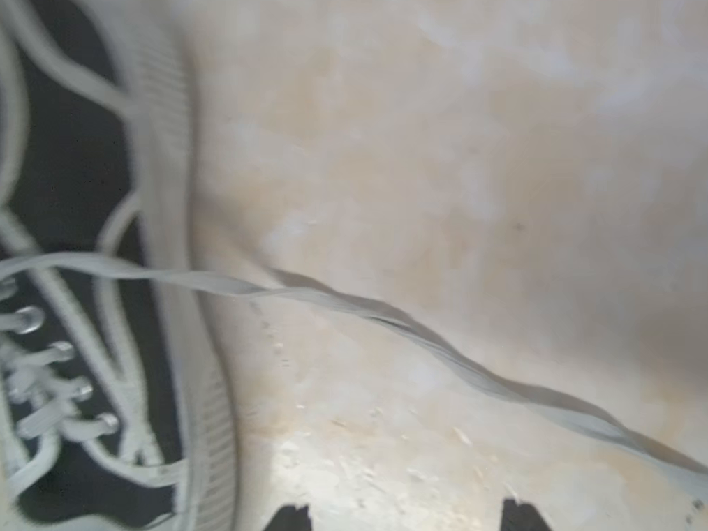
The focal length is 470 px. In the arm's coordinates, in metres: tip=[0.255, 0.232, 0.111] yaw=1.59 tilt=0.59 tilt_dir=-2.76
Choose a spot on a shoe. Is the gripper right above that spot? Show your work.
Shoe: pixel (61, 165)
Going straight down, the gripper lands at: (465, 401)
Gap right in the image ≈ -0.128 m
Gap up in the image ≈ 0.078 m
Image right, in the arm's axes = (cos(yaw), sin(yaw)) = (cos(1.59), sin(1.59)) = (-0.019, 1.000)
Image up, in the arm's axes = (-sin(yaw), cos(yaw)) = (-1.000, -0.019)
Move = gap right × image right + gap up × image up = -0.128 × (-0.019, 1.000) + 0.078 × (-1.000, -0.019) = (-0.076, -0.129) m
Goal = tip + move = (0.255, 0.232) + (-0.076, -0.129) = (0.179, 0.103) m
Length of the move = √((-0.076)² + (-0.129)²) = 0.150 m
Lined up (within 0.02 m)? 0.150 ≥ 0.02, so no
